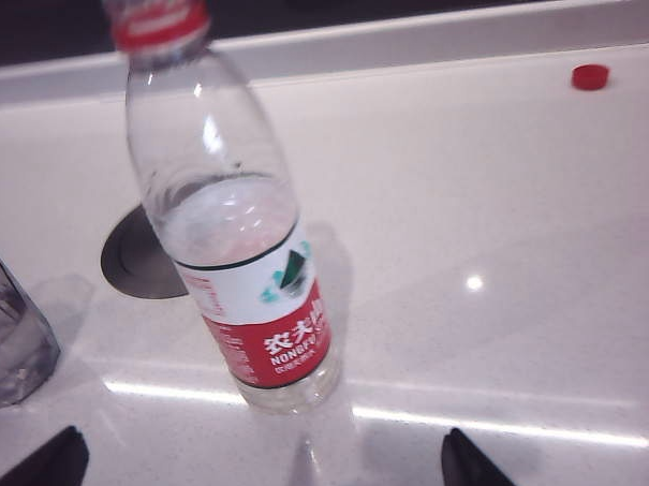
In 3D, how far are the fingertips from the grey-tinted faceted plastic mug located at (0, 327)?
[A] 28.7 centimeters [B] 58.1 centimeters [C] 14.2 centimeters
A
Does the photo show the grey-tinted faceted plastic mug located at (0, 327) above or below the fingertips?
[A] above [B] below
A
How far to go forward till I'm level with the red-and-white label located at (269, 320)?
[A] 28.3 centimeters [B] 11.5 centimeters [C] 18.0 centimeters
B
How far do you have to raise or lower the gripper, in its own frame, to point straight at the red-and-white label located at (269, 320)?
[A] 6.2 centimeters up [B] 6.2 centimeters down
B
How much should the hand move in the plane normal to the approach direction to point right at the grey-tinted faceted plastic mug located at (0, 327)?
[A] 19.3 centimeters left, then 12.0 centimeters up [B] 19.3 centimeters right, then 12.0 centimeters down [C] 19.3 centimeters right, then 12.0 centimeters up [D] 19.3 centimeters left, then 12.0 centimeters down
D
